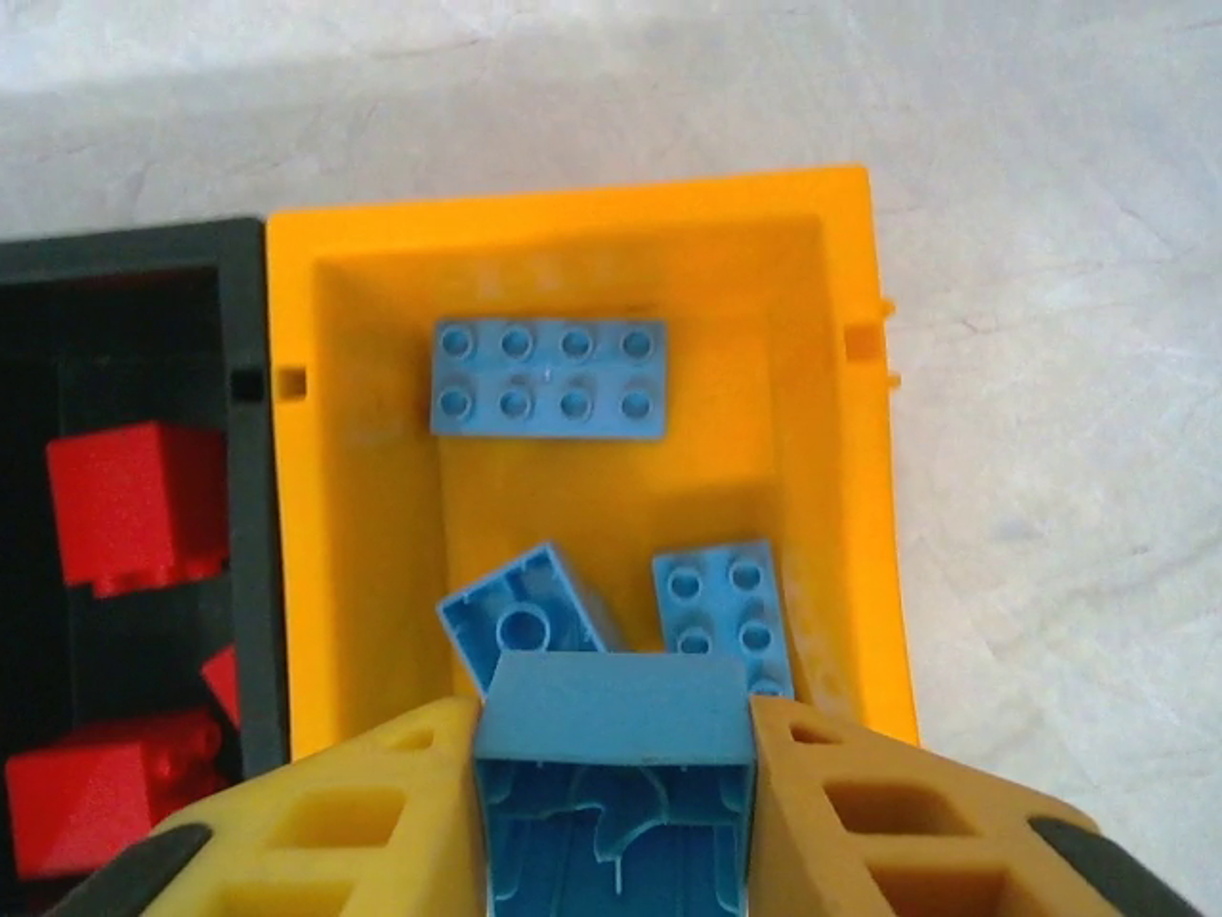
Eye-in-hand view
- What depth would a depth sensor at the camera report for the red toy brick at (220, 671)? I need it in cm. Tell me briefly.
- The depth of the red toy brick at (220, 671) is 21.0 cm.
